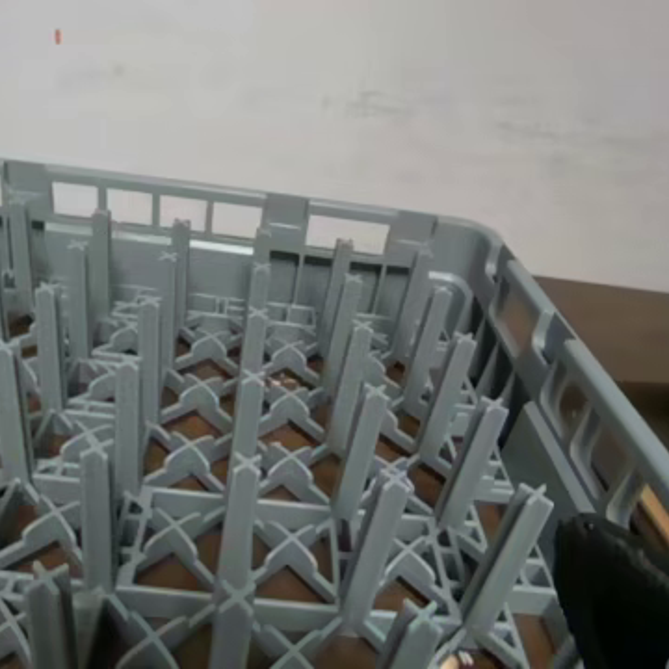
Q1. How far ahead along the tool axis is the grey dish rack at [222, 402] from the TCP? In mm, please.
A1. 248 mm ahead.

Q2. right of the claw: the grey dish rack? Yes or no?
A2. no

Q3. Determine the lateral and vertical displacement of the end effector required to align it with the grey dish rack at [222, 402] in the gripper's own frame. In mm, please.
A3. You'd move 24 mm left and 130 mm down.

